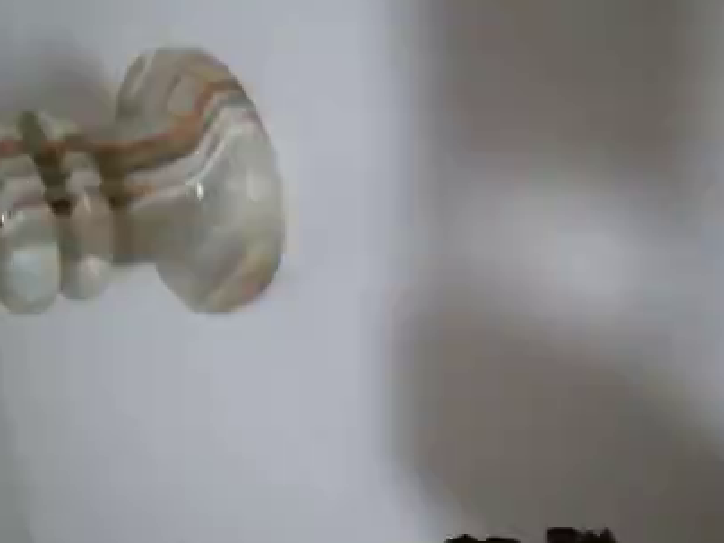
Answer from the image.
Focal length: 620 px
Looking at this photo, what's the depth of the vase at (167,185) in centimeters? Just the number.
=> 13.5
